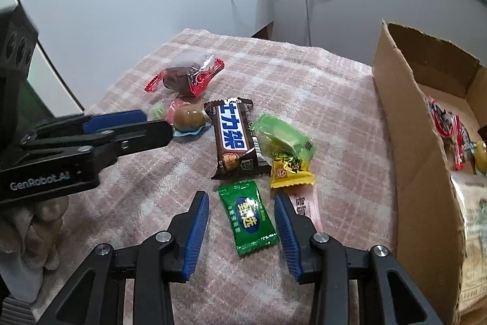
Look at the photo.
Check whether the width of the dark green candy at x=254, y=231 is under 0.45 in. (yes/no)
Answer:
no
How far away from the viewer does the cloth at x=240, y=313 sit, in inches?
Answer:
Approximately 3.4 in.
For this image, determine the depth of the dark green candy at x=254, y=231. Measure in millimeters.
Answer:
About 113 mm from the camera.
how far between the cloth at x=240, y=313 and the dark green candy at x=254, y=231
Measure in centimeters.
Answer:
That's roughly 5.1 cm.
